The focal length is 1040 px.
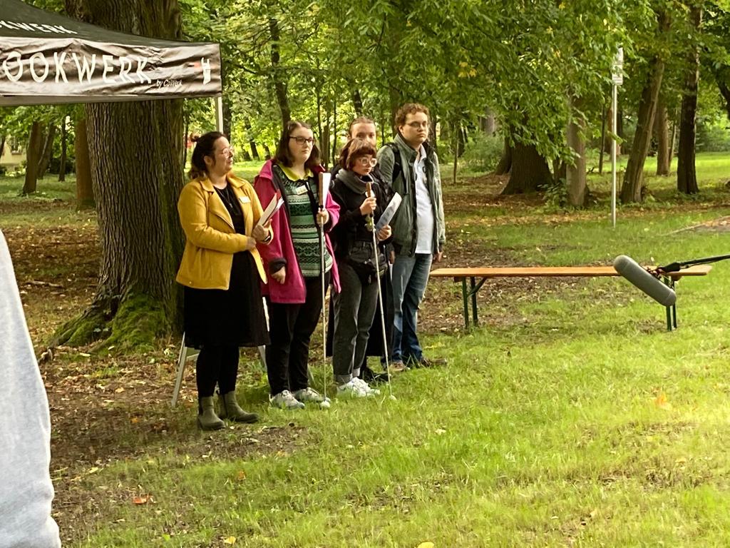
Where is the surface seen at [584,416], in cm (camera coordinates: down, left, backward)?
(81, -125, -594)

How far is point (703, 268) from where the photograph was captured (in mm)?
9375

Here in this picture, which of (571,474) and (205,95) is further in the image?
(205,95)

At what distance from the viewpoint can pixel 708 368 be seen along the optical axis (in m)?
7.09

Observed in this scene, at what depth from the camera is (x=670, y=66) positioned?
23578 mm

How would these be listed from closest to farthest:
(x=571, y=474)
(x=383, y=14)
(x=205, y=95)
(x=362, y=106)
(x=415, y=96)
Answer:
(x=571, y=474) < (x=205, y=95) < (x=383, y=14) < (x=415, y=96) < (x=362, y=106)

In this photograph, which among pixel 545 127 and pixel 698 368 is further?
pixel 545 127

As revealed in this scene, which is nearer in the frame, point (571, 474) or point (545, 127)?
point (571, 474)

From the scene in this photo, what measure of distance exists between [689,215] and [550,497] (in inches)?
641

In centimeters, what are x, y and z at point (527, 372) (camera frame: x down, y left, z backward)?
(69, -113, -727)

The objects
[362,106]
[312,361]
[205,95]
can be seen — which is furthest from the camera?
[362,106]

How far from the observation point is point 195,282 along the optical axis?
628 centimetres

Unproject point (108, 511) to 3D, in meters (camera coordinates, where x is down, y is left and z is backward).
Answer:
(1.11, 1.20, -4.88)

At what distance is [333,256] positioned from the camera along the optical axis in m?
7.00

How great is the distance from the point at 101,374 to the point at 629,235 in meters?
10.7

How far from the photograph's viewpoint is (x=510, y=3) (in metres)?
12.1

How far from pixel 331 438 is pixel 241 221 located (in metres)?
1.49

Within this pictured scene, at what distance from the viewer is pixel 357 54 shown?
13.7 m

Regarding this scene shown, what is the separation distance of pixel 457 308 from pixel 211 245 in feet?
16.5

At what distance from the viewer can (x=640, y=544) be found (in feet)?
13.2

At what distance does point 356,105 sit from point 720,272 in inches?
581

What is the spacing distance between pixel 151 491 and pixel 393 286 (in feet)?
10.1

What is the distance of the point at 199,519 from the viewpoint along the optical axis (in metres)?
4.71
